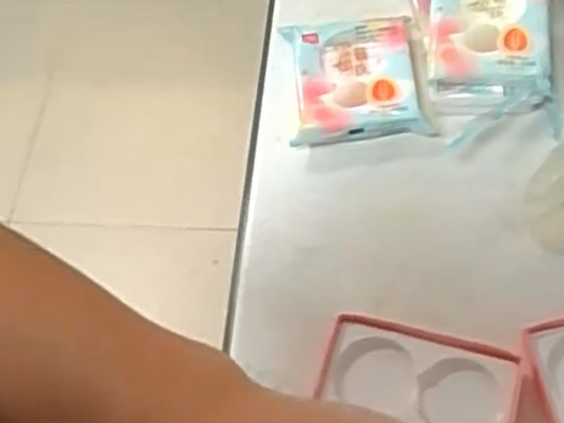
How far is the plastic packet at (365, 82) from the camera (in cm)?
77.4
